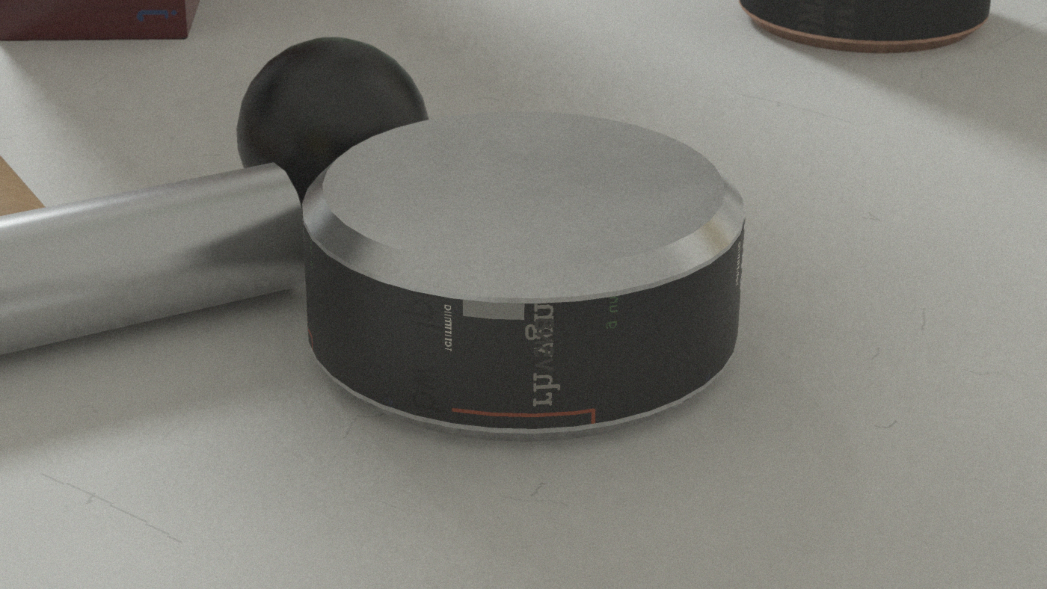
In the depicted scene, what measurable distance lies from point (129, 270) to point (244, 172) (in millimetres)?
35

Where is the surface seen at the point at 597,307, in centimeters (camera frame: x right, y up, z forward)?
(1.3, -0.2, 33.4)

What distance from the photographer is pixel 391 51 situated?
543 mm

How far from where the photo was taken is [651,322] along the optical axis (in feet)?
1.115

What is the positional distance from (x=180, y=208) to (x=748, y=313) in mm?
118

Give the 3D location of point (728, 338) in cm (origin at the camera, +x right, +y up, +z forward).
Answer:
(3.9, -0.8, 36.4)

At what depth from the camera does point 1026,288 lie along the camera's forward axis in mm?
407

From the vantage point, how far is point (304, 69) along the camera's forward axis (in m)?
0.409

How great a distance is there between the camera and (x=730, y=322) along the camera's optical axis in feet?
1.189

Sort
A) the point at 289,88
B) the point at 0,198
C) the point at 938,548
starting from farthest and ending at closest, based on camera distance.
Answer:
the point at 289,88 → the point at 0,198 → the point at 938,548

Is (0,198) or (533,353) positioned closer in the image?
(533,353)

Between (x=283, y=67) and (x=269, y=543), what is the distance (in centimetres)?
13.1

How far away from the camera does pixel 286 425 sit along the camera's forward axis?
0.352 m

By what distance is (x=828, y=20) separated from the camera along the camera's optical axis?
0.540 metres

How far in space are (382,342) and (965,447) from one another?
107 mm

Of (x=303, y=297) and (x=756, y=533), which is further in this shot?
(x=303, y=297)

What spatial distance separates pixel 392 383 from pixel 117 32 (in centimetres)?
24.0

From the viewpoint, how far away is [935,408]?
360 millimetres

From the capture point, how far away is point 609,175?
1.215ft

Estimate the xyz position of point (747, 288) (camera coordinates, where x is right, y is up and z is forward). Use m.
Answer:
(0.048, 0.001, 0.406)

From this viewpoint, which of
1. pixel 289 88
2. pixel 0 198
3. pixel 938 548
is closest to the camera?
pixel 938 548

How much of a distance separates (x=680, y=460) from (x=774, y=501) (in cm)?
2.0
